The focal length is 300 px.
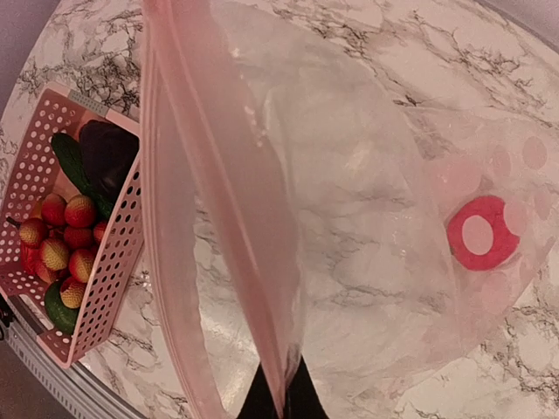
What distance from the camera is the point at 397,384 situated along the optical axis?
0.269m

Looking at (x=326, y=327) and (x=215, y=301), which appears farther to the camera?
(x=215, y=301)

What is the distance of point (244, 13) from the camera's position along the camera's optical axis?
0.321m

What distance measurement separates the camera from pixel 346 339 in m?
0.283

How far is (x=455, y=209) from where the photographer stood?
0.267 metres

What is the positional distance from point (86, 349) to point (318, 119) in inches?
15.04

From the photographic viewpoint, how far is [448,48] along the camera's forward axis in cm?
27.1

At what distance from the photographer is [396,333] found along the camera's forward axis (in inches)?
10.76

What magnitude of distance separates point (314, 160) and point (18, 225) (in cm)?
40.0

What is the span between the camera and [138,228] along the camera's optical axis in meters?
0.301

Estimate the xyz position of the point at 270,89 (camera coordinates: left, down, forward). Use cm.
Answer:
(0.2, -12.7, 30.9)

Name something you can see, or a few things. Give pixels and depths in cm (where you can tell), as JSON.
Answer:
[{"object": "zipper", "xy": [218, 201]}, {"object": "zip-top bag", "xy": [367, 218], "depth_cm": 28.5}]

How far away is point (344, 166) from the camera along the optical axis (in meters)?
0.291

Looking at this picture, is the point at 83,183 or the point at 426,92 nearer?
the point at 426,92

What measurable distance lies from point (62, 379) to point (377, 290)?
1.663 feet

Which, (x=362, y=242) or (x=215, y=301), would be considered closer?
(x=362, y=242)

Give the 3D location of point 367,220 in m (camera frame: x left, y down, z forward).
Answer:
(-0.093, 0.013, 0.285)

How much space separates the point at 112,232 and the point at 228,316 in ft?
0.488
